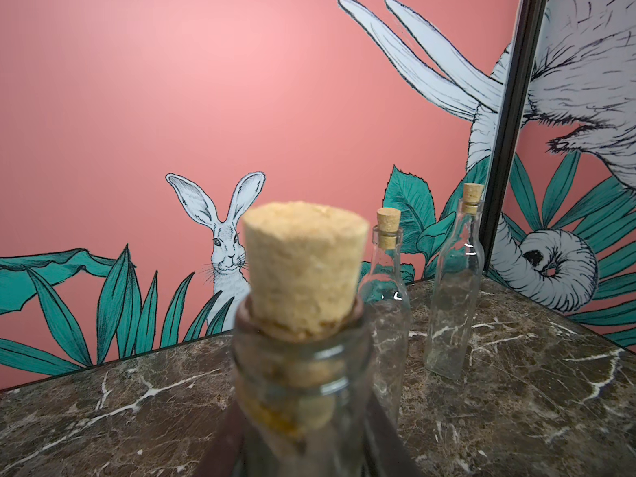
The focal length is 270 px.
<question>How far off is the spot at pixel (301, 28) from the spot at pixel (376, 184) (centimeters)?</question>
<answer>30.9 centimetres</answer>
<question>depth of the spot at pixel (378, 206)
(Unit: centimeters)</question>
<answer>62.4 centimetres</answer>
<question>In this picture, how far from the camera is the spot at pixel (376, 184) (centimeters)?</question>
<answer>60.5 centimetres</answer>
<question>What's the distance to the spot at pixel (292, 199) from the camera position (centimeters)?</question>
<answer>53.7 centimetres</answer>
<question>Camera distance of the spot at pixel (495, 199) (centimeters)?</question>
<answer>72.4 centimetres</answer>
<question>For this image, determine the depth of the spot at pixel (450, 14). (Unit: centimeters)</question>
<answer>55.2 centimetres</answer>
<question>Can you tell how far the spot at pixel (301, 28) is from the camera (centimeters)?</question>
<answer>45.4 centimetres</answer>
